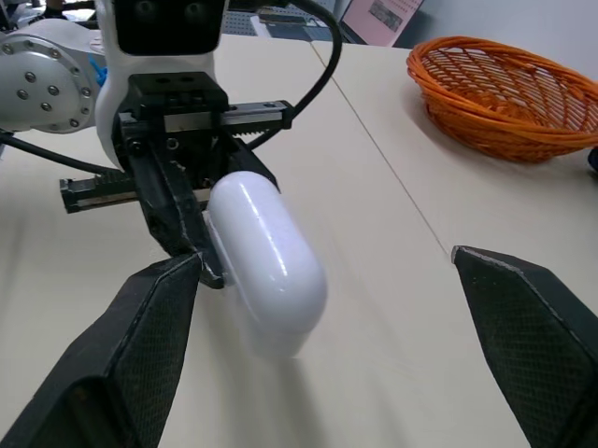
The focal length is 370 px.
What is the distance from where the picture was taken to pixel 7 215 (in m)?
0.281

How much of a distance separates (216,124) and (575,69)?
71.0 cm

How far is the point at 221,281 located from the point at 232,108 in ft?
0.318

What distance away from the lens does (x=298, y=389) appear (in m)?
0.235

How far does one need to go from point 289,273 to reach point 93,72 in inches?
7.96

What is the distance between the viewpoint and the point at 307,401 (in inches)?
9.11

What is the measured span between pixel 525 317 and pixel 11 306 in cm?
28.9

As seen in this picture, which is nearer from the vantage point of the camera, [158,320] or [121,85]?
[158,320]

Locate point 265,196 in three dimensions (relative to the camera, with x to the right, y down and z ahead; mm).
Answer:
(-11, -9, 108)

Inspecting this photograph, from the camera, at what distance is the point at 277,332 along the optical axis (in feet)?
0.297

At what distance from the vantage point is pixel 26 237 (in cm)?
27.2

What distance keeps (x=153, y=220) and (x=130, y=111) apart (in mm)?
61

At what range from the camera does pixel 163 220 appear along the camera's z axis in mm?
115

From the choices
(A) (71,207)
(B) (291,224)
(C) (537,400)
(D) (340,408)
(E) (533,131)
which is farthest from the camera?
(E) (533,131)

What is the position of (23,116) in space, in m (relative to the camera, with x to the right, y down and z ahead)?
(-0.171, -0.068, 0.219)

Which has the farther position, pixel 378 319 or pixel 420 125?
pixel 420 125

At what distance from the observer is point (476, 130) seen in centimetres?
47.1

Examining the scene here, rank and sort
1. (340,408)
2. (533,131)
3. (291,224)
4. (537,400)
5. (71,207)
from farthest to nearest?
(533,131) > (340,408) > (71,207) > (291,224) > (537,400)

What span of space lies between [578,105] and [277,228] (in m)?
0.641

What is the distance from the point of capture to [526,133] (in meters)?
0.427

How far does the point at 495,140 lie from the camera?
466 mm

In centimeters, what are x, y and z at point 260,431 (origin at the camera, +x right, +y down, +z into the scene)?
(-2.5, 12.2, 21.4)

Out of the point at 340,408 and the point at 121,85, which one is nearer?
the point at 121,85
